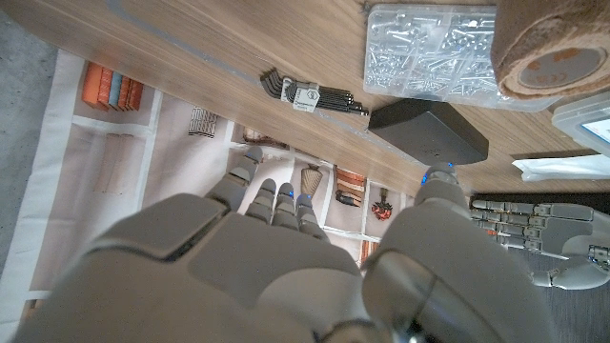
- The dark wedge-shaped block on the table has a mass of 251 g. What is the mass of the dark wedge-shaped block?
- 251 g
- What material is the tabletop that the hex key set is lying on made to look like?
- Wood
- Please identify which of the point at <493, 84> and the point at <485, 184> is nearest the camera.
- the point at <493, 84>
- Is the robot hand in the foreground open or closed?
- It's open.
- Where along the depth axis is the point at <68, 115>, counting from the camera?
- 46.6 cm
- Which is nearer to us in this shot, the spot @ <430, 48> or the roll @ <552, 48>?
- the roll
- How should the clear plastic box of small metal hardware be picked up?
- Keep it level and hold it by its sides so the small parts inside don't spill or mix.
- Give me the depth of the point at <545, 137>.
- 30.5 cm
